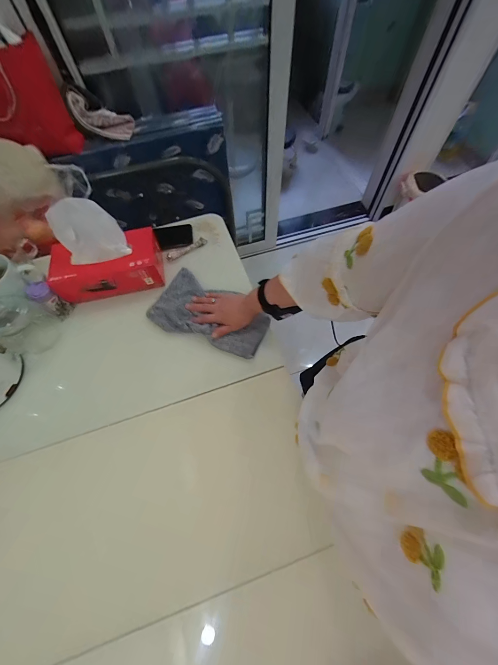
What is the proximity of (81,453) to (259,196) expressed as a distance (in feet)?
5.07

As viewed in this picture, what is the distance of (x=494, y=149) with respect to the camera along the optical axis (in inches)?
66.84

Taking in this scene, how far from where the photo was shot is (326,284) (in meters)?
0.35

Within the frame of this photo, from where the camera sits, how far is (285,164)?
2.07 meters

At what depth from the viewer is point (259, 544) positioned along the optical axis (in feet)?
1.42

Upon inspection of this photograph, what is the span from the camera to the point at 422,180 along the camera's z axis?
1.39 metres

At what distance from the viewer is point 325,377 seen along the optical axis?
1.458 ft

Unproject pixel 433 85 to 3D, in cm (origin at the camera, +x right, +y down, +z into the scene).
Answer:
(70.9, -94.9, 103.6)

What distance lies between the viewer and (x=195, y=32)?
1.87 meters

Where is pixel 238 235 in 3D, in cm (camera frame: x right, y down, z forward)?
(-6.2, -56.4, 157.4)

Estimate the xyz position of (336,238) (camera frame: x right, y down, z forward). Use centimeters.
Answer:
(54.2, -58.2, 167.4)

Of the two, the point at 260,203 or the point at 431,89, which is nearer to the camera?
the point at 431,89

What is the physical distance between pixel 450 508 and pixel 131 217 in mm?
1209

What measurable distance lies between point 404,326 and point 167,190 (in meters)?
1.05

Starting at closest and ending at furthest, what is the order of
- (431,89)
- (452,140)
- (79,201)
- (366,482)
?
(366,482) → (79,201) → (431,89) → (452,140)

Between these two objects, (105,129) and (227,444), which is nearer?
(227,444)

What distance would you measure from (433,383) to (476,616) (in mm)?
139

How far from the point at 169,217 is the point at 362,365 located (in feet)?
3.57

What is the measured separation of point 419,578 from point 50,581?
0.71 metres

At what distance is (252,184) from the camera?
1.64 m

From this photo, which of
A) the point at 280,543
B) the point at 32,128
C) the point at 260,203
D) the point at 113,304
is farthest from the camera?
the point at 260,203

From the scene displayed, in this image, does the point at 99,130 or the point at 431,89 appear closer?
the point at 99,130

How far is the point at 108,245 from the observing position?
1.964 feet
